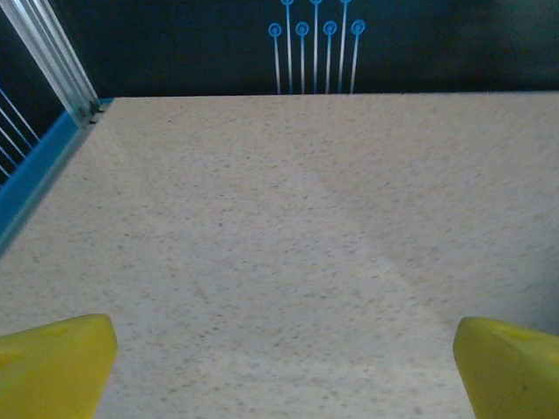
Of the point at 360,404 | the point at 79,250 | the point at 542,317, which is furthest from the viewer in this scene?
the point at 79,250

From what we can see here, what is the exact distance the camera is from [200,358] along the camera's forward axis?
27.1 centimetres

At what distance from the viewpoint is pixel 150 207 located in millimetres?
380

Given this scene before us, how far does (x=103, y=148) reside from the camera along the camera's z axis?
0.456 metres

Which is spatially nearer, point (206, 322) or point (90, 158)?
point (206, 322)

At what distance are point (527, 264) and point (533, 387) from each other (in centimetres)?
29.5

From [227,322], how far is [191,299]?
0.136 feet

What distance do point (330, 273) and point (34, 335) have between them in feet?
0.847

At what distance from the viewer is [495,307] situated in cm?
28.1

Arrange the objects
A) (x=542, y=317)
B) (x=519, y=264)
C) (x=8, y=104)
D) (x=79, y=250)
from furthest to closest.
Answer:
(x=8, y=104) → (x=79, y=250) → (x=519, y=264) → (x=542, y=317)

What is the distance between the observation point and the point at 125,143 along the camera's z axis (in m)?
0.460

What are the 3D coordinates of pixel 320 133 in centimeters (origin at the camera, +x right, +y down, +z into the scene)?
(5.3, -10.0, 44.6)

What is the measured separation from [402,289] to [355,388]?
0.094 metres

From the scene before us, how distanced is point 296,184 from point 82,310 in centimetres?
24.5

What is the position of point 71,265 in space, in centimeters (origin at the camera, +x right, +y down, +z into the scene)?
(-20.7, 5.6, 33.8)

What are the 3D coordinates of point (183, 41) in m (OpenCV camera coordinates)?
(-0.138, -0.241, 0.487)

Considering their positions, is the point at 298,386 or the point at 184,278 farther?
the point at 184,278

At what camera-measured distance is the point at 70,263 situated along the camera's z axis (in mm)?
339

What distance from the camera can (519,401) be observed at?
0.227ft

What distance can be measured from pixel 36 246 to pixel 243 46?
36.3cm

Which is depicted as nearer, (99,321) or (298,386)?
(99,321)

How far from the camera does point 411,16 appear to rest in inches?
17.22

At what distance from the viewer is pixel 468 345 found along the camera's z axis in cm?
8.7
